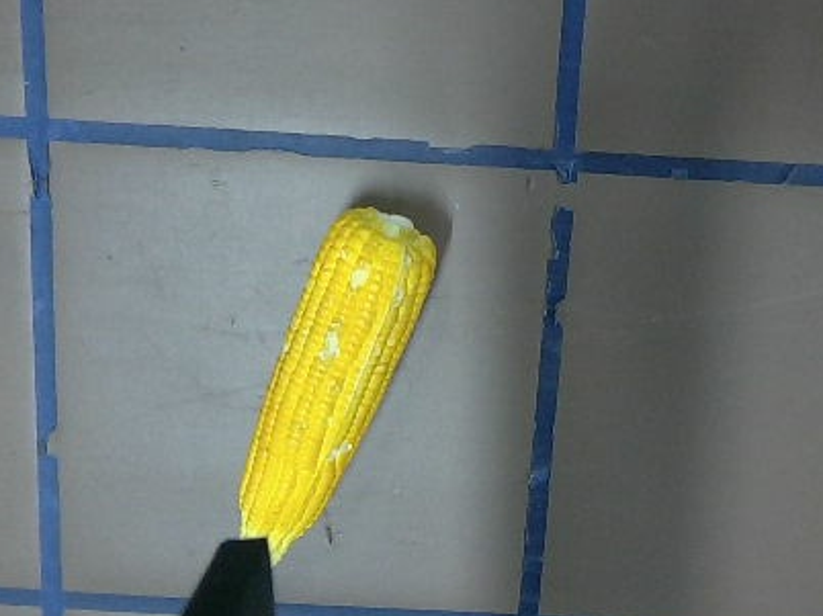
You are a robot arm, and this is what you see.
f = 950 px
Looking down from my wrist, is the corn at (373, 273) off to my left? yep
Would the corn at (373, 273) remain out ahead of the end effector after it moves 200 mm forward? yep
